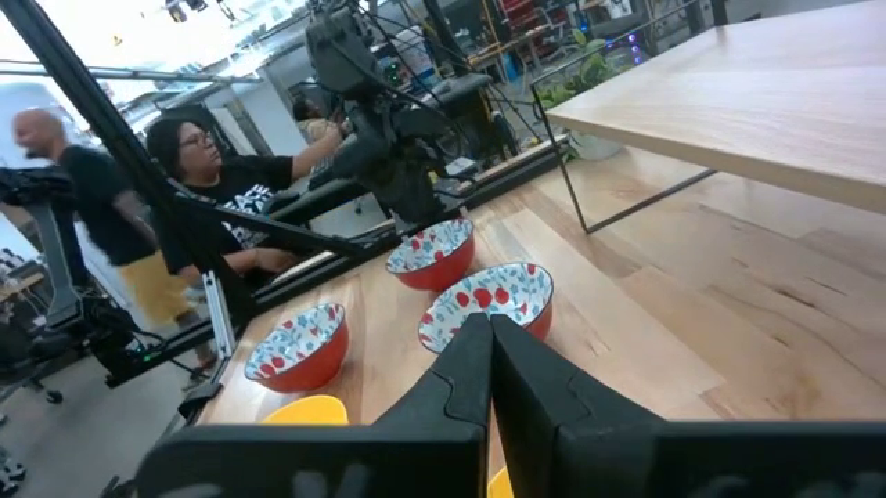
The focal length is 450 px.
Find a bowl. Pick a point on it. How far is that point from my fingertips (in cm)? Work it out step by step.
Where the fingertips would meet: at (488, 328), depth ≈ 10.9 cm
Bowl: at (309, 332), depth ≈ 53.1 cm
Ahead = object depth - fingertip depth = 53.1 - 10.9 = 42.2 cm
Right of the fingertips ≈ -17.0 cm
Down from the fingertips ≈ 7.7 cm
Straight-line distance = sqrt(ahead^2 + right^2 + down^2) = sqrt(42.2^2 + (-17.0)^2 + 7.7^2) = 46.1 cm
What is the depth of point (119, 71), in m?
3.838
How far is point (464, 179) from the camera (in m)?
0.792
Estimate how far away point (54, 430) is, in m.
3.205
